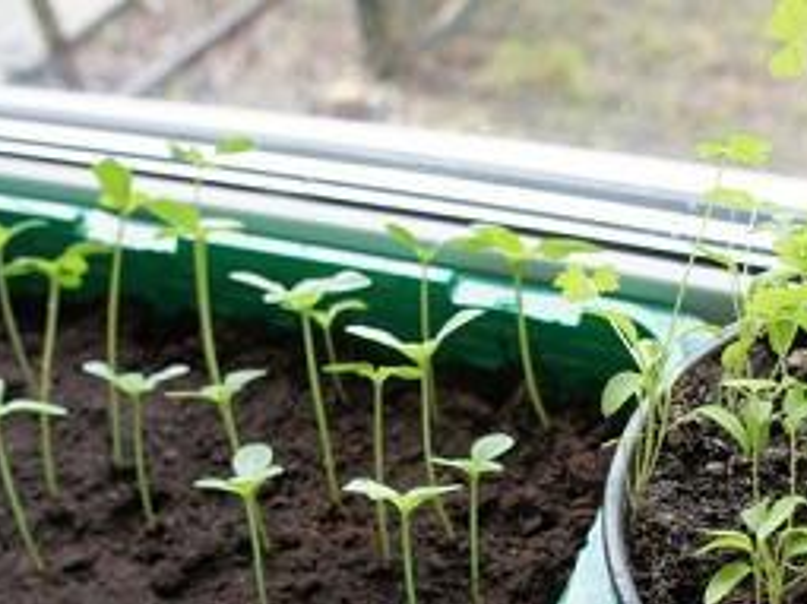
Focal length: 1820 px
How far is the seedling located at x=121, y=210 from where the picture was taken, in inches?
The seedling located at x=121, y=210 appears at a camera distance of 19.6 inches.
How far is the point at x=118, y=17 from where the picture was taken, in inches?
The point at x=118, y=17 appears at a camera distance of 25.8 inches.
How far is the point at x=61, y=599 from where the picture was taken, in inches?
The point at x=61, y=599 appears at a camera distance of 19.0 inches.
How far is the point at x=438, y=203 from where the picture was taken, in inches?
The point at x=438, y=203 appears at a camera distance of 20.9 inches.
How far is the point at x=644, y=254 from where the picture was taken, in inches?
The point at x=644, y=254 appears at a camera distance of 20.0 inches.
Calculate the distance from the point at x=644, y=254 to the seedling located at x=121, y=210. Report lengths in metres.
Going straight from the point at x=644, y=254 to the seedling located at x=121, y=210 covers 0.144 metres.
